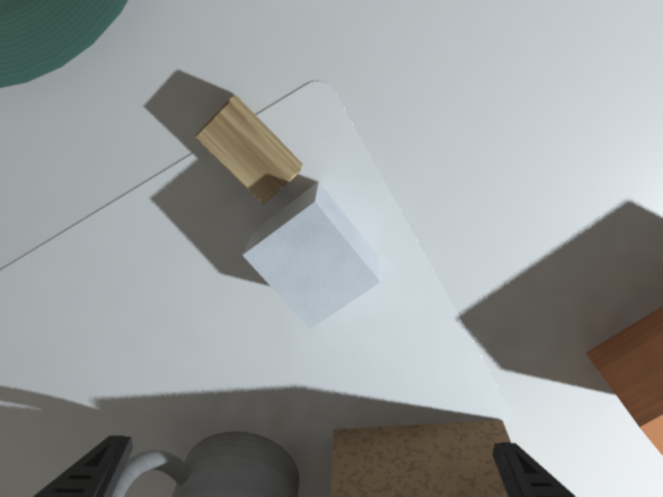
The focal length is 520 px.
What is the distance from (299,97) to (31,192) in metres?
0.136

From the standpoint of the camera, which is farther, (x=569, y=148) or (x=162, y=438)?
(x=162, y=438)

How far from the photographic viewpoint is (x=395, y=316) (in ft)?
0.881

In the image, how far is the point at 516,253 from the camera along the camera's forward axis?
253 millimetres

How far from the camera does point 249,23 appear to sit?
0.217 metres

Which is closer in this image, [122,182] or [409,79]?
[409,79]

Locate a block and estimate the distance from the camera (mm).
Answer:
(249, 149), 221 mm

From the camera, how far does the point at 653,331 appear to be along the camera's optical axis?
10.02 inches

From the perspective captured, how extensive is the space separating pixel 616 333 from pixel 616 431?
0.065 metres

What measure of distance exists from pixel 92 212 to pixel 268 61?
0.367ft

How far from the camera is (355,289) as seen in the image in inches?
9.03

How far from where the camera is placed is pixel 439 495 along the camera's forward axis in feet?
0.818

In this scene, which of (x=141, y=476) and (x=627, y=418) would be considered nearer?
(x=627, y=418)

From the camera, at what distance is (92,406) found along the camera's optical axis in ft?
0.976

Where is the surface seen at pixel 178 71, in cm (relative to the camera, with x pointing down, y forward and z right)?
(-7.6, 22.5, -6.6)

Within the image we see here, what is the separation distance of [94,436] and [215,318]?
0.113 m

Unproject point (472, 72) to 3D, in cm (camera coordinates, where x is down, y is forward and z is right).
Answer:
(-7.4, 22.2, 6.0)

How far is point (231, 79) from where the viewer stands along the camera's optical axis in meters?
0.226
